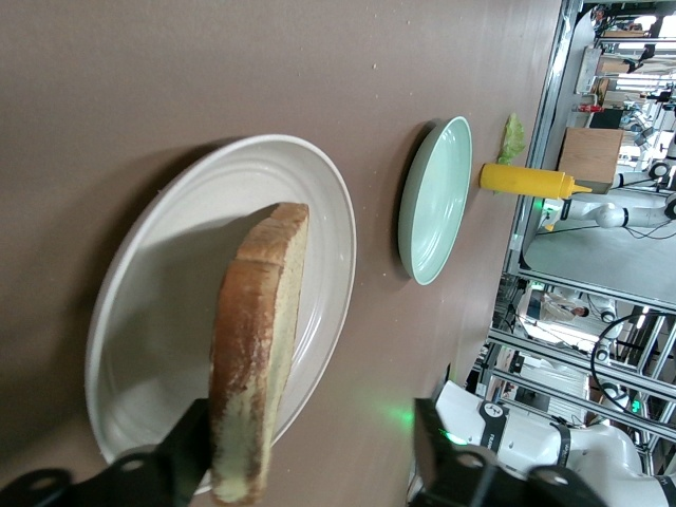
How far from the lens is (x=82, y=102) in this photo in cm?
15.2

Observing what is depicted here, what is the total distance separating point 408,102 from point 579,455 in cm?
79.4

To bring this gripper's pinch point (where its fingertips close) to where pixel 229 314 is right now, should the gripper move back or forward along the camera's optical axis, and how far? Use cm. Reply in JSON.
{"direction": "back", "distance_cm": 4.2}

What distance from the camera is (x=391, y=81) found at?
36.1cm

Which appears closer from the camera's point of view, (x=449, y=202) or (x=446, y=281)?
(x=449, y=202)

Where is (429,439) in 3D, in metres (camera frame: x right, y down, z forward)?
(0.027, 0.055, 0.124)

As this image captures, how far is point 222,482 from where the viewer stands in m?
0.135

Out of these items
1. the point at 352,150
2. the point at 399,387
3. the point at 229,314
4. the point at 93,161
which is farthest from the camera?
the point at 399,387

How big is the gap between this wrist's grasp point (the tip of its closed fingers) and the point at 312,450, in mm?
270

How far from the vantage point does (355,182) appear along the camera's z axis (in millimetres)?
350

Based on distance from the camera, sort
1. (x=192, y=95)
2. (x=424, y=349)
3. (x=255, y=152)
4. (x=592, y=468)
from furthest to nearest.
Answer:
(x=592, y=468), (x=424, y=349), (x=255, y=152), (x=192, y=95)

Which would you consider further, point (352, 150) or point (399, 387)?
point (399, 387)

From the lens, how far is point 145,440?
0.194 metres

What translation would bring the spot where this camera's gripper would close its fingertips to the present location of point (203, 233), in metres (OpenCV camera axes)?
(-0.059, -0.074, 0.040)

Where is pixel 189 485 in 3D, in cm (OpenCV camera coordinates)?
(-4.8, 7.3, 12.9)

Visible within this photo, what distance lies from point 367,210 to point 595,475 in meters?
0.735

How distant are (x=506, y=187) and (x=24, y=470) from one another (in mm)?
765

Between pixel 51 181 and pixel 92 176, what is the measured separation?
1.5cm

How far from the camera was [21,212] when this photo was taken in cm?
14.4

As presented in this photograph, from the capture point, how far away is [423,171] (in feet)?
1.348

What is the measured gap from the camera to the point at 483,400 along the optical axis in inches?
35.28

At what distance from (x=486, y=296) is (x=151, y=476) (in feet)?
4.122

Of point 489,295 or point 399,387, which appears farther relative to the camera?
point 489,295

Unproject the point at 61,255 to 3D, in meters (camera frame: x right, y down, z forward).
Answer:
(-0.109, -0.001, 0.158)

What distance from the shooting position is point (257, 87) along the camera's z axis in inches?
8.92

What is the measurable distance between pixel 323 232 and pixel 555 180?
571mm

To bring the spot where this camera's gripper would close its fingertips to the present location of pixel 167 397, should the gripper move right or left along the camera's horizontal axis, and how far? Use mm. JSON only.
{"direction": "left", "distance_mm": 78}
